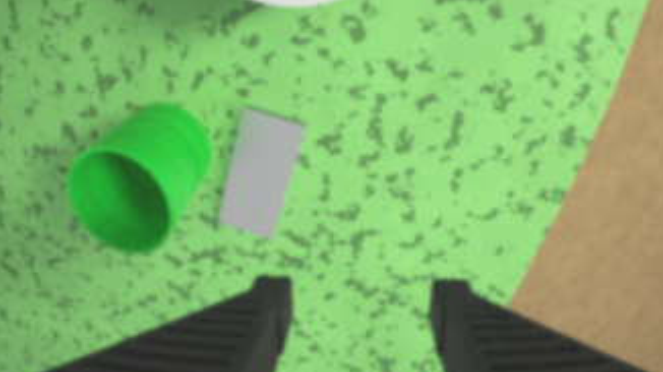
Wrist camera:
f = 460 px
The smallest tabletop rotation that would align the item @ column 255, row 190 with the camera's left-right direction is 73°.
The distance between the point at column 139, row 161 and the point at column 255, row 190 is 7.4 cm.
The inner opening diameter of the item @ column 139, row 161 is 5.2 cm.
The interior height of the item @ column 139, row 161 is 4.9 cm.
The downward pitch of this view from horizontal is 60°.
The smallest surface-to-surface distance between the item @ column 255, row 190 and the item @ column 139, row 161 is 1.2 cm.
